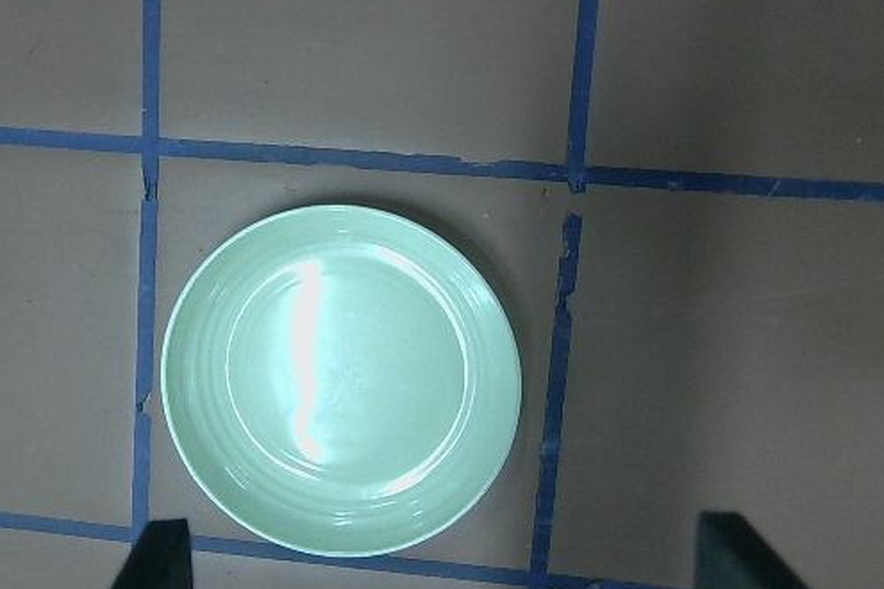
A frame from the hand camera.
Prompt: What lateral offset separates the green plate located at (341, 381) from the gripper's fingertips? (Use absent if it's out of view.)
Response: 3.1cm to the left.

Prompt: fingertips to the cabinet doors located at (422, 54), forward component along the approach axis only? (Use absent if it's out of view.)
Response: absent

